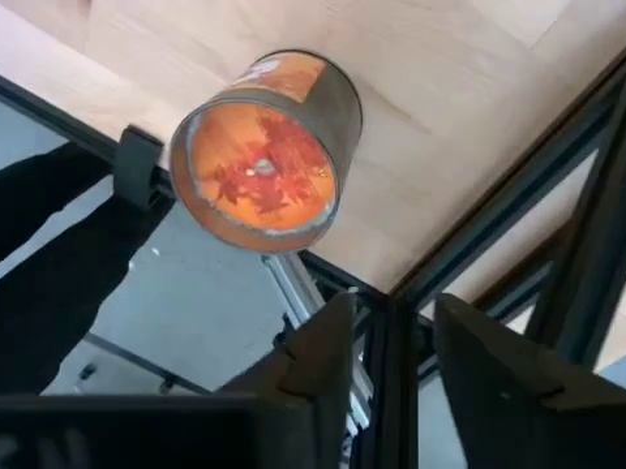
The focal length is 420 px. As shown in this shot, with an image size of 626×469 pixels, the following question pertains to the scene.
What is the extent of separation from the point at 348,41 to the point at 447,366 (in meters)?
0.191

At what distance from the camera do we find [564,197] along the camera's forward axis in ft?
0.783

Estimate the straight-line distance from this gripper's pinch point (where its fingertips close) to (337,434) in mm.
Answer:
39

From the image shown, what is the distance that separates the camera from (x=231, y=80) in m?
0.255

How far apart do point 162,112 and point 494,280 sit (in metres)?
0.251

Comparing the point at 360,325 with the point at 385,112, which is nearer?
the point at 385,112

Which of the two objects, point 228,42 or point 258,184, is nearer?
point 258,184

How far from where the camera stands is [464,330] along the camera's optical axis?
0.080 meters

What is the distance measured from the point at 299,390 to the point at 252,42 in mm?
224

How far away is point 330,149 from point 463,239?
13.0cm

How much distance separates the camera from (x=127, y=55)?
0.261m

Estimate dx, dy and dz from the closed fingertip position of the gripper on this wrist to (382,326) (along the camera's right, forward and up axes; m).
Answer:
(0.031, 0.194, -0.047)

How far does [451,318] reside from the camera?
87 mm

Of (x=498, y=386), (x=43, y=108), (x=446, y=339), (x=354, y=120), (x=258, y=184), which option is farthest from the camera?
(x=43, y=108)

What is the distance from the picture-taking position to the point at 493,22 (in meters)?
0.204

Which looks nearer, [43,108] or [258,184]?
[258,184]

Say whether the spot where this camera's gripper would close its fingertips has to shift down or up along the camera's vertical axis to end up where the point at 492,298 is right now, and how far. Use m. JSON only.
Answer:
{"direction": "down", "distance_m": 0.027}

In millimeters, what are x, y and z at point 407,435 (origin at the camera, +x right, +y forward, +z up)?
(55, 239, -117)

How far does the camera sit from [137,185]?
30.9cm

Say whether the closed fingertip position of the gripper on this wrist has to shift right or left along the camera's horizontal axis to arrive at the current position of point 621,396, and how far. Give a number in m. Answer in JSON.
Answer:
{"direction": "right", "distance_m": 0.021}

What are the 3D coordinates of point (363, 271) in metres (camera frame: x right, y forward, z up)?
(0.039, 0.319, -0.028)

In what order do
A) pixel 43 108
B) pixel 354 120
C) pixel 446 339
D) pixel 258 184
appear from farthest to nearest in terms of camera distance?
pixel 43 108
pixel 354 120
pixel 258 184
pixel 446 339

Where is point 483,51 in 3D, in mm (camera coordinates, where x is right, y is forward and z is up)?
(89, 212, 96)

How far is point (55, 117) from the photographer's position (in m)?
0.301

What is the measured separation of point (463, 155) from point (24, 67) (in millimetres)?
282

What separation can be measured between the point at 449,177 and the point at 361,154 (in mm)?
57

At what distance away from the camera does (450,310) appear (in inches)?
3.55
